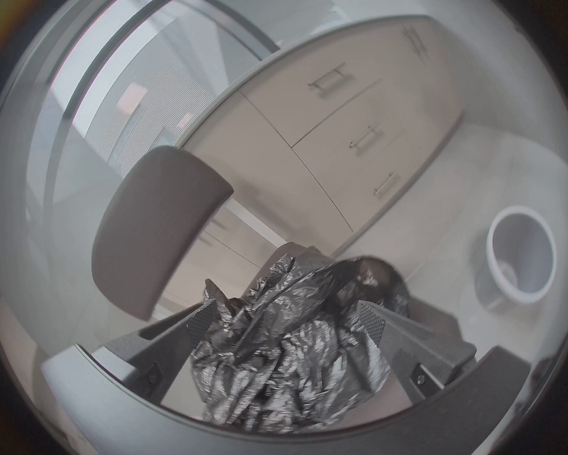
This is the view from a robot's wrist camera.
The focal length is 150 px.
the spot at pixel (240, 266) depth from viewpoint ... 57.0 centimetres.
the spot at pixel (253, 254) depth from viewpoint ... 56.0 centimetres.
the spot at pixel (269, 335) depth from viewpoint ... 16.3 centimetres.
